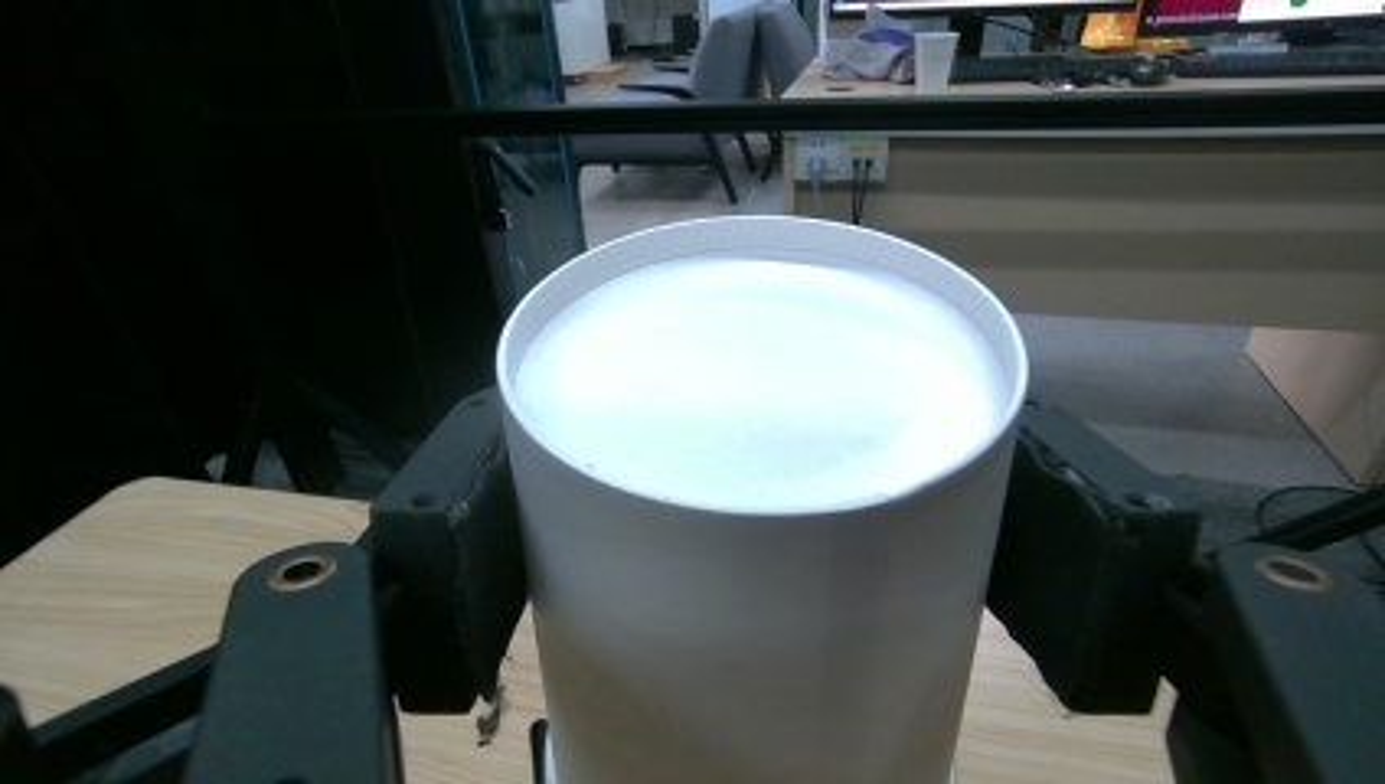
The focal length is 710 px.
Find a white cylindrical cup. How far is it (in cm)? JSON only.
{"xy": [765, 367], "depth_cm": 8.0}
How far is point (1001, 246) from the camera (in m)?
1.356
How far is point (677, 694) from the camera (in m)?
0.070
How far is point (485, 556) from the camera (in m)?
0.075
